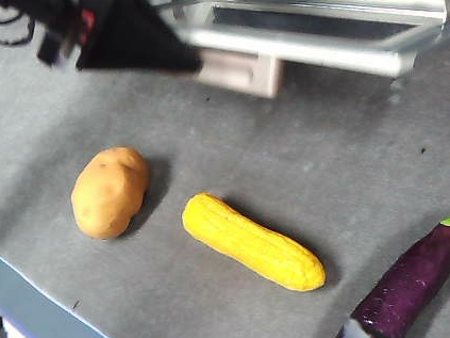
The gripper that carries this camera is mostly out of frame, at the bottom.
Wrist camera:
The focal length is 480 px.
range to the tan-brown potato located at x=110, y=191: 43 cm.
the yellow corn cob located at x=252, y=241 left-right offset from the fingertips: Right by 6 cm.
forward TCP travel left to the yellow corn cob located at x=252, y=241: 22 cm.
the dark purple sweet potato located at x=397, y=303 offset from the jaw tips along pointing direction: 15 cm.
sideways offset of the tan-brown potato located at x=110, y=191 from fingertips: Left by 6 cm.
the dark purple sweet potato located at x=397, y=303 L-R distance from jaws: Right by 14 cm.
